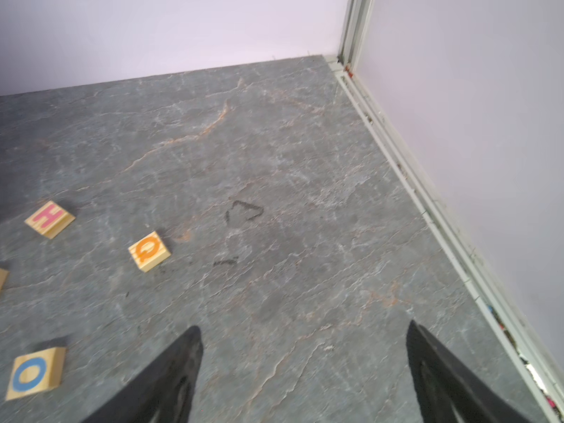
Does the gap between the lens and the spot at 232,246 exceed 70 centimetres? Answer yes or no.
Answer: No.
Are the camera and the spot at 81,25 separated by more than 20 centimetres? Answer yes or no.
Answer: Yes.
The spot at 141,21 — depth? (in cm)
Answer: The camera is 38.7 centimetres from the spot at 141,21.
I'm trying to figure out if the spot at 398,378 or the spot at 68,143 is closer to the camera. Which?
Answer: Pretty sure it's the spot at 398,378.
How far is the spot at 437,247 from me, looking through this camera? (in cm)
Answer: Close to 30.0 centimetres.
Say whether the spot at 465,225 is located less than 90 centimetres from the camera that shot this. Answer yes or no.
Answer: Yes.
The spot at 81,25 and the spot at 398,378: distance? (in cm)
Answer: I'd say 60.0 centimetres.
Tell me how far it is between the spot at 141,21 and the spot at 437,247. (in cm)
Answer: About 54.1 centimetres, straight-line.
